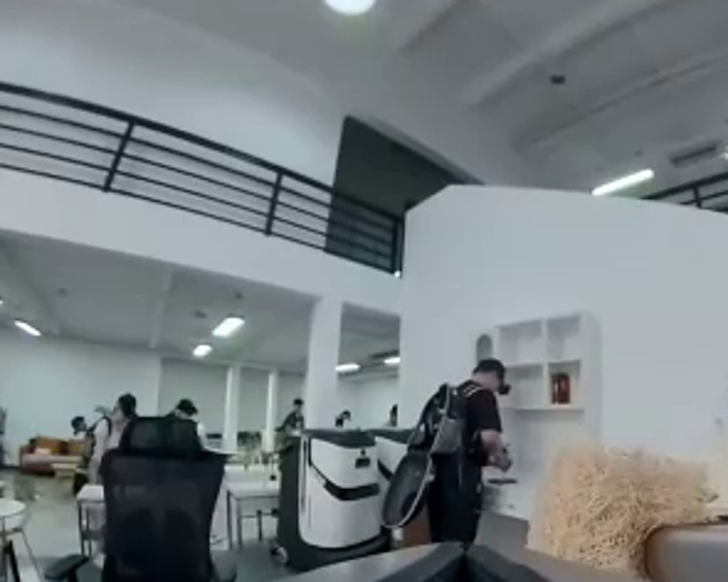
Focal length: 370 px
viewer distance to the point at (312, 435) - 259.2 centimeters
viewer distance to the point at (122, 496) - 129.2 centimeters
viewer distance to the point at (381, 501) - 255.8 centimeters
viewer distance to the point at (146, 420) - 147.4 centimeters
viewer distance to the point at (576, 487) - 10.9 centimeters
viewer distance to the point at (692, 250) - 178.7 centimeters
